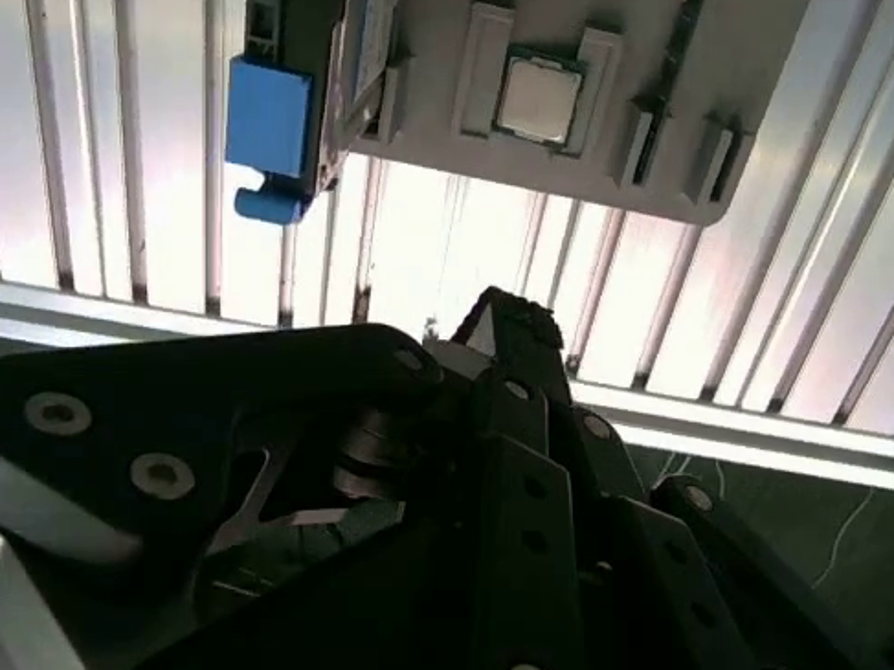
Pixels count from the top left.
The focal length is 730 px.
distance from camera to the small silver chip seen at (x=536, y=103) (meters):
0.319
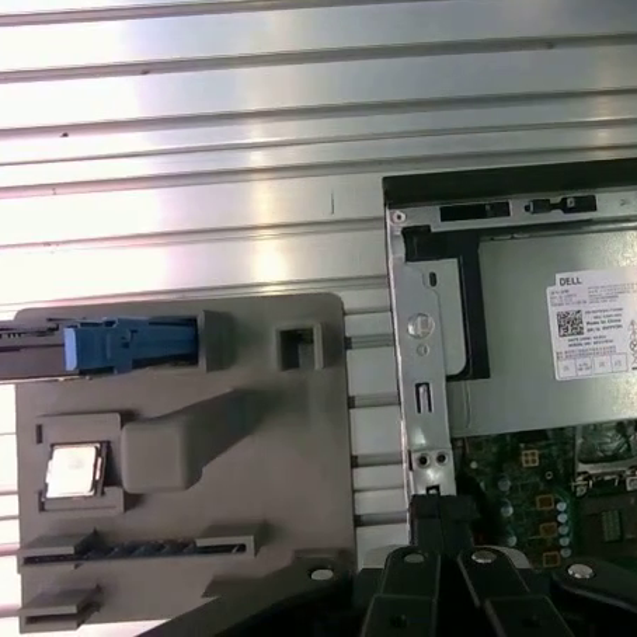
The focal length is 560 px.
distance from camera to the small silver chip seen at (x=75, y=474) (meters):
0.352
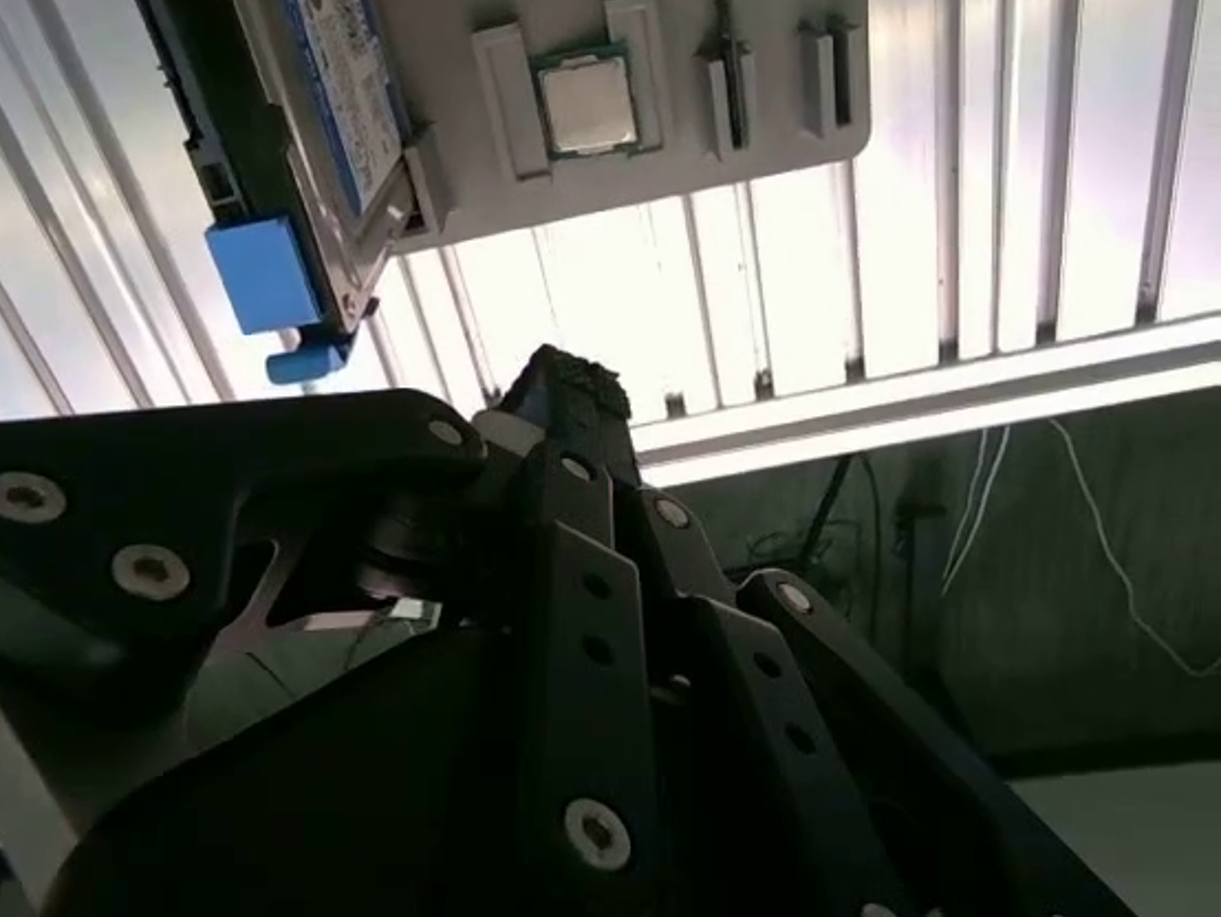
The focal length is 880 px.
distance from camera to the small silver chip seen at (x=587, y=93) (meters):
0.314
